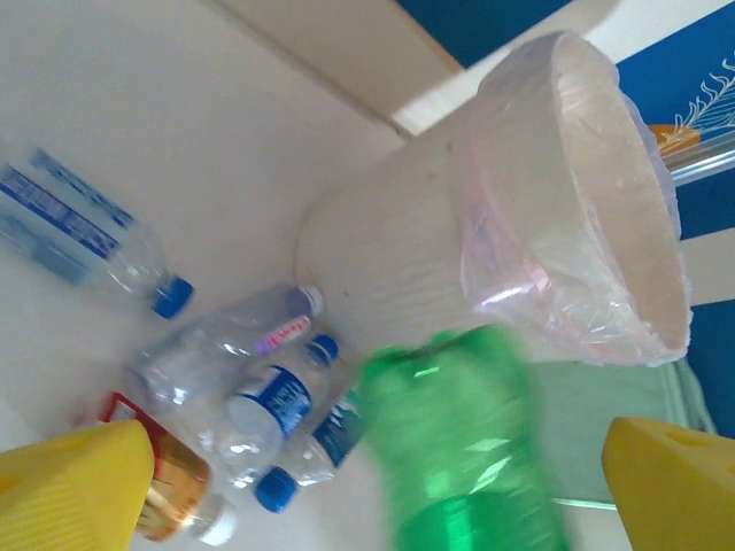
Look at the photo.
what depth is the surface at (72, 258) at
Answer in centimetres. Looks like 29.3 centimetres.
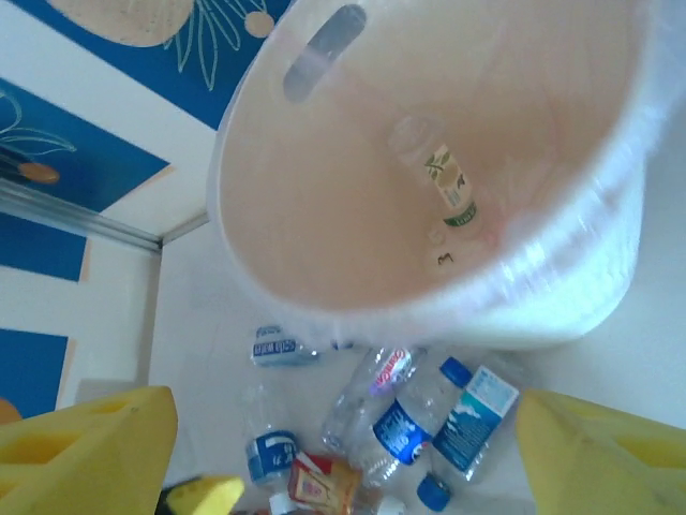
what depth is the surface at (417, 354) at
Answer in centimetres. Looks like 45.8 centimetres.
